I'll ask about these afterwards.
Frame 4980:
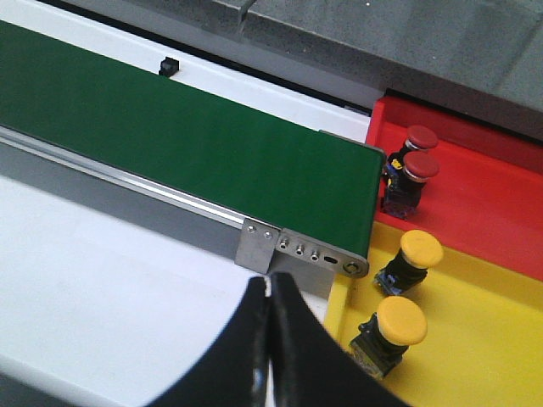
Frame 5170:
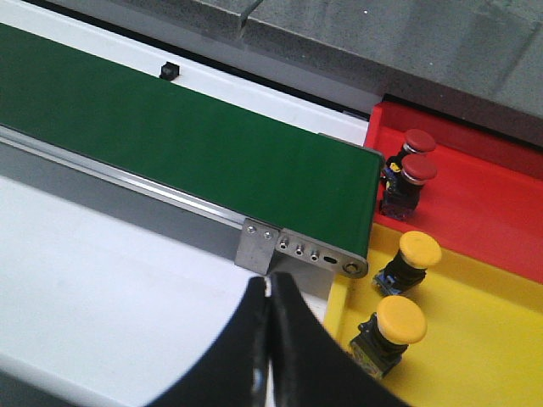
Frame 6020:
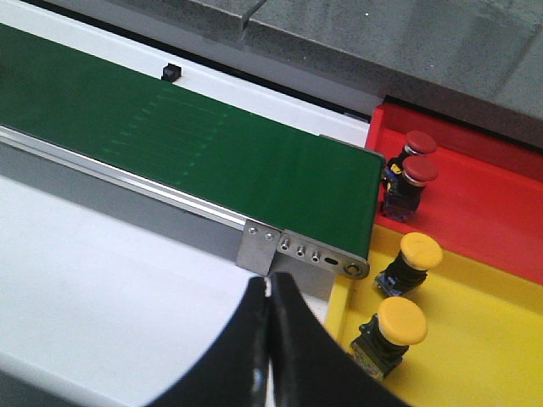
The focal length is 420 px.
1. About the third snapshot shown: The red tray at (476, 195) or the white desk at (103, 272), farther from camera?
The red tray
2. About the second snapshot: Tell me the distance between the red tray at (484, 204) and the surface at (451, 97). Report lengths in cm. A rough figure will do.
15 centimeters
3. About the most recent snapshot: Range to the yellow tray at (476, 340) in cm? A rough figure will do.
40 centimeters
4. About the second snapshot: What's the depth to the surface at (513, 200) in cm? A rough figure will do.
56 centimeters
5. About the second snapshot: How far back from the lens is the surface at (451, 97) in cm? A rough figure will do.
56 centimeters
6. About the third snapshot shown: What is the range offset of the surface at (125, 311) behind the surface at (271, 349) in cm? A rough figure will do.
27 centimeters
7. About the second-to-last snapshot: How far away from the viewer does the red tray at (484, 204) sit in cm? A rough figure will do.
54 centimeters
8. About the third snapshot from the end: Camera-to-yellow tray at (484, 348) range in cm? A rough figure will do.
39 centimeters
